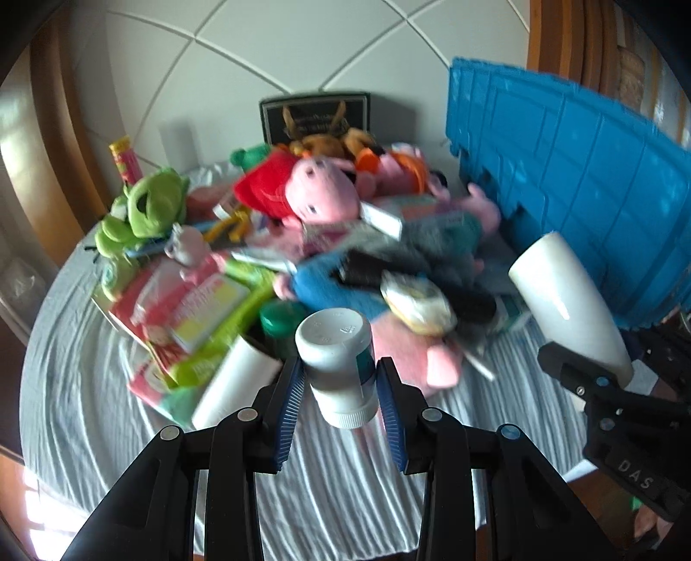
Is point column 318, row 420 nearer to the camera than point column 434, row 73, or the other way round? point column 318, row 420
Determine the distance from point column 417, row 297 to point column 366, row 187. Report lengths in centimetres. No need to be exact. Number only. 17
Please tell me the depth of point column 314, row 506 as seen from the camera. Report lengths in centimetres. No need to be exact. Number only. 18
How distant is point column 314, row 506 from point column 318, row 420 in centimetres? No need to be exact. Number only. 9
